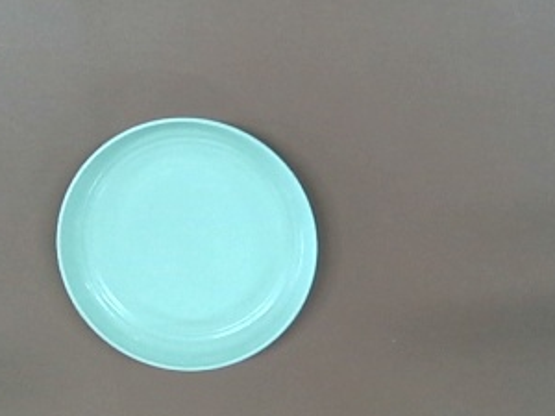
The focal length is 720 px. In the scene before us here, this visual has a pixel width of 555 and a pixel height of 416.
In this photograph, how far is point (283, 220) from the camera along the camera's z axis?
1.800ft

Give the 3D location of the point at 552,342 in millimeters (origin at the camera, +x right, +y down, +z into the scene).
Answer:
(219, 108, 577)

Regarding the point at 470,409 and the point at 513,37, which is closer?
the point at 513,37

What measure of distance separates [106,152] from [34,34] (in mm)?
106

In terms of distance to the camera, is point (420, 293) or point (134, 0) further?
point (420, 293)

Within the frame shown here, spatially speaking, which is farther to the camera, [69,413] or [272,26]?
[69,413]

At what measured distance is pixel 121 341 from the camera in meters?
0.561

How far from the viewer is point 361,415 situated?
58.9 centimetres

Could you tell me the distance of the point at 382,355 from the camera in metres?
0.580

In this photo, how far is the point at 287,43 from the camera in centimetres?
53.5

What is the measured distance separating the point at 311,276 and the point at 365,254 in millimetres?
50

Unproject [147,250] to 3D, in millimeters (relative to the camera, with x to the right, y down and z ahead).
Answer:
(-103, 34, 559)

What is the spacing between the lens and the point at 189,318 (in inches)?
22.40

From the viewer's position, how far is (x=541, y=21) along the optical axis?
53.2cm

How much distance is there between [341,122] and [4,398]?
0.360 meters

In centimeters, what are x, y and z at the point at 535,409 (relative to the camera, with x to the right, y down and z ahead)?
(21.0, 16.5, 58.7)

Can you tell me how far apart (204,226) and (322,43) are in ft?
0.540

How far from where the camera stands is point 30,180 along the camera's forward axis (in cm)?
55.5

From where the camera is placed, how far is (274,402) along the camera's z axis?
58.8 cm

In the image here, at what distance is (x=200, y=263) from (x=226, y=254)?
22mm

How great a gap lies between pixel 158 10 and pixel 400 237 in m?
0.252
